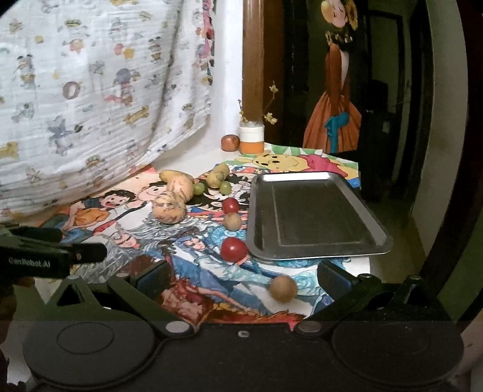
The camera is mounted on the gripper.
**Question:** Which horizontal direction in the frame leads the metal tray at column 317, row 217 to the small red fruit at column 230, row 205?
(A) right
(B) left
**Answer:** B

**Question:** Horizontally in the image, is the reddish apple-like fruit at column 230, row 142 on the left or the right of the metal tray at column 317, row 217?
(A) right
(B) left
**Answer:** B

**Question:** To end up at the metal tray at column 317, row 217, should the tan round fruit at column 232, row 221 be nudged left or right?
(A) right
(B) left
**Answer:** A

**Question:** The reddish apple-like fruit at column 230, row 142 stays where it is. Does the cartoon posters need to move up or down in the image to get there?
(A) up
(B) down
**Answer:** A

